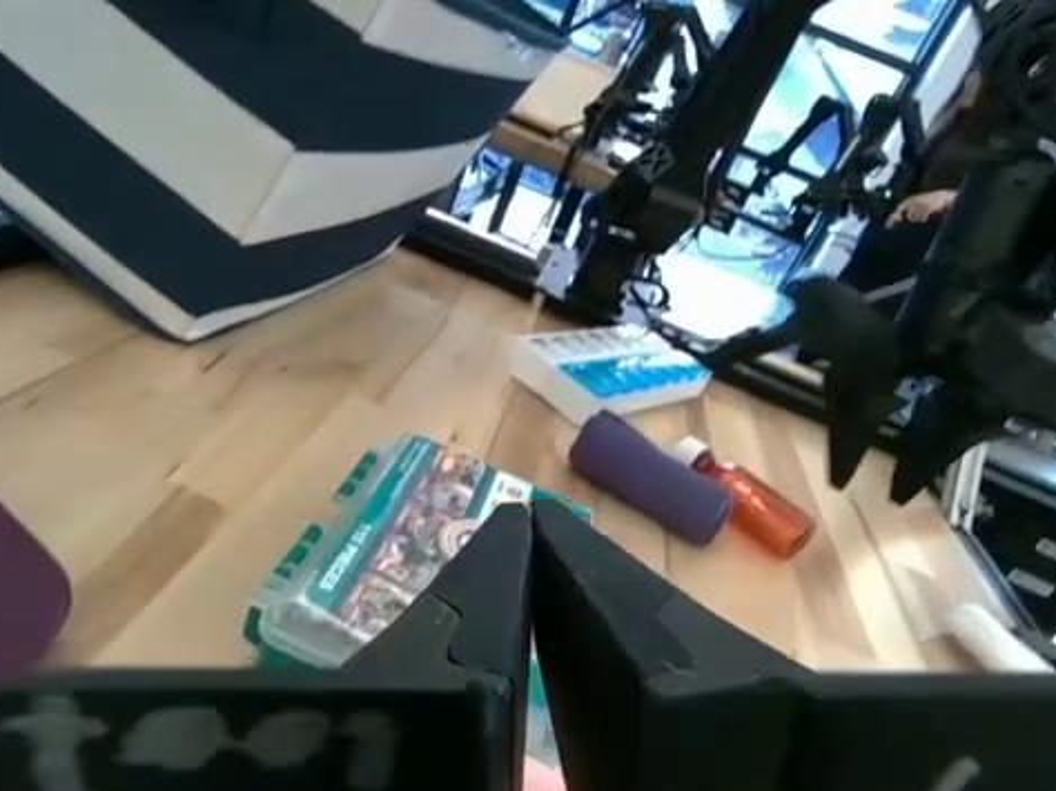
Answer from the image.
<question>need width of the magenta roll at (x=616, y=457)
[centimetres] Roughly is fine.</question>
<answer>Somewhere near 4 centimetres.</answer>
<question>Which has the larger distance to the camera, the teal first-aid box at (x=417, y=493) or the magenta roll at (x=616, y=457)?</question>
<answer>It would be the magenta roll.</answer>
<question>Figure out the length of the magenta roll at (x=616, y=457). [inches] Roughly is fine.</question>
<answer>Best guess, 4 inches.</answer>
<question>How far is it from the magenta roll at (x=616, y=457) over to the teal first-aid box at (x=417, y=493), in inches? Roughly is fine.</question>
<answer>Estimated: 7 inches.</answer>
